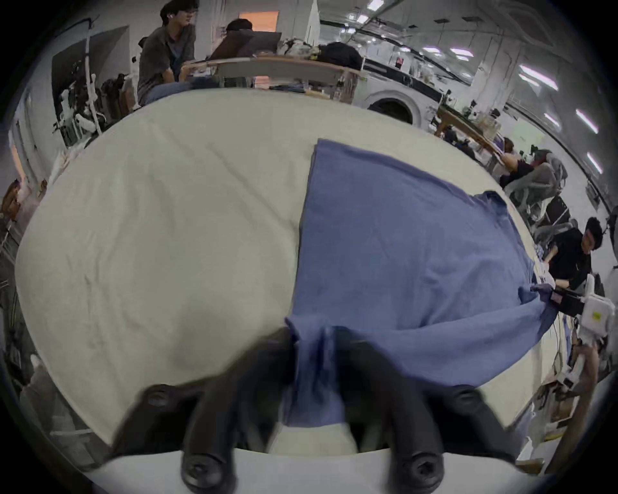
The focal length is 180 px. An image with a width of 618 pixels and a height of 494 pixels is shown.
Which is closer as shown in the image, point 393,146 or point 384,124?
point 393,146

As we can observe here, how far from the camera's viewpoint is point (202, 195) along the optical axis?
19.6cm

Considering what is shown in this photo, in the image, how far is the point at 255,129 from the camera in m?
0.31

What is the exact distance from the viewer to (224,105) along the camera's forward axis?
0.41 metres

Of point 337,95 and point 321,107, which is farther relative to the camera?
point 337,95

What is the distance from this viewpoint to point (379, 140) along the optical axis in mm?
409

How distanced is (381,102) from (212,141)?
3.754ft

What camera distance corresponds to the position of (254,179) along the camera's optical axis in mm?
221

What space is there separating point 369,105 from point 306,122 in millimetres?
884

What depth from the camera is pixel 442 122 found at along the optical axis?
0.89 metres

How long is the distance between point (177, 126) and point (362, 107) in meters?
1.08

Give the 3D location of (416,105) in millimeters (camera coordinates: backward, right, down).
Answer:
(-819, 701, -922)

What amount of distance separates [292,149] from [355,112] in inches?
20.74

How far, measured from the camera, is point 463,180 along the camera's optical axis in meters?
0.43

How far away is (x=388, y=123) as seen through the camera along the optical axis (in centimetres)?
59.0

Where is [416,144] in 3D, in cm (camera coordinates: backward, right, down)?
(-49.5, 36.7, -35.4)

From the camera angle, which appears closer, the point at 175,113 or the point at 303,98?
the point at 175,113

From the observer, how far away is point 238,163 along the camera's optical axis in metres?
0.23

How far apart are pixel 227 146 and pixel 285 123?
16.5 centimetres

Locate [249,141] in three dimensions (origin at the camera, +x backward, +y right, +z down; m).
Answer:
(-0.277, -0.104, -0.186)

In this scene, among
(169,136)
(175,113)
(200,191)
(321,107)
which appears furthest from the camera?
(321,107)

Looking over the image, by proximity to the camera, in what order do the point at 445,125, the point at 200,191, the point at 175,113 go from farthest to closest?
the point at 445,125 → the point at 175,113 → the point at 200,191

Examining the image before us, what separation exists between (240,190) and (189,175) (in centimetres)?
9.1
